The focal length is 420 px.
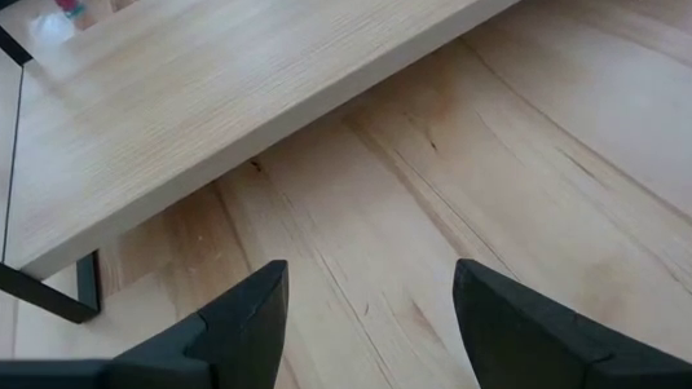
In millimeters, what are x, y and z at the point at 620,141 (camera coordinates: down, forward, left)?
(-22, 178, -115)

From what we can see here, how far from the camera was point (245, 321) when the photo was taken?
0.230 feet

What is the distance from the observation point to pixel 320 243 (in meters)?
0.19

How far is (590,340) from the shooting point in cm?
6.4

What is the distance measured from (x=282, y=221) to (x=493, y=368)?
0.443 feet

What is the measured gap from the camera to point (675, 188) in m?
0.16

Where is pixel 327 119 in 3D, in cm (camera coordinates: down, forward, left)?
(-4.2, 23.8, 1.1)

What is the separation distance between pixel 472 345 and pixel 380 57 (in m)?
0.13

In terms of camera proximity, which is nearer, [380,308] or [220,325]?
[220,325]

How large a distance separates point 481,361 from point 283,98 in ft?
0.45

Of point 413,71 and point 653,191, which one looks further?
point 413,71

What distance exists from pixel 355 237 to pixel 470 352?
95mm

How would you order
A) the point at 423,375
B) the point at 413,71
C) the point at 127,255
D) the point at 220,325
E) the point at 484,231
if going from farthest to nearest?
the point at 413,71
the point at 127,255
the point at 484,231
the point at 423,375
the point at 220,325

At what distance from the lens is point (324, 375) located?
0.501 ft

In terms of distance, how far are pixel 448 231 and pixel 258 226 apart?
0.299ft

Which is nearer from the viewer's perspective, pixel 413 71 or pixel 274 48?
pixel 274 48

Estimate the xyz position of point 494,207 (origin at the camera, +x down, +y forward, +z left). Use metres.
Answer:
(0.005, 0.176, -0.062)

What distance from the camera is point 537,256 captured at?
158 mm

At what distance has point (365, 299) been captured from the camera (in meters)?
0.17

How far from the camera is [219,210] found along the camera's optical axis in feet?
0.72

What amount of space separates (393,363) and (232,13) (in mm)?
216

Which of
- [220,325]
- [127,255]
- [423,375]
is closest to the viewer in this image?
[220,325]

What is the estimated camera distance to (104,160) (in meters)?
0.20
